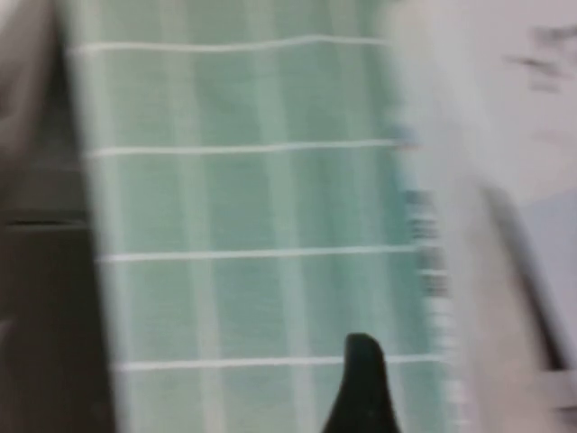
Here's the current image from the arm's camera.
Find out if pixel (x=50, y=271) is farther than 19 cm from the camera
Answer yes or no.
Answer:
Yes
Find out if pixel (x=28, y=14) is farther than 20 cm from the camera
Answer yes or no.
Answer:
Yes
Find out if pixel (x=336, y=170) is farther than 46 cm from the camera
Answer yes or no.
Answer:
No
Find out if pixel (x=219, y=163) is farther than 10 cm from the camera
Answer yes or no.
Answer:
Yes
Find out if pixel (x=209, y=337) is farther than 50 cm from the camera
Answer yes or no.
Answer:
No
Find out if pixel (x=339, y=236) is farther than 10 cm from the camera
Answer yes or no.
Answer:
Yes
